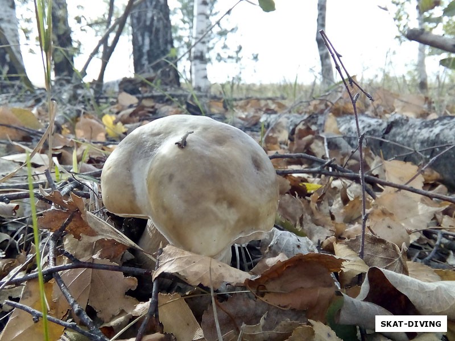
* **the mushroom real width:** 94 millimetres.
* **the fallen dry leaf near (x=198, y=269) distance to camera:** 230 millimetres.
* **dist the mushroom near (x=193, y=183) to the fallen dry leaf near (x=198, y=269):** 43 millimetres.
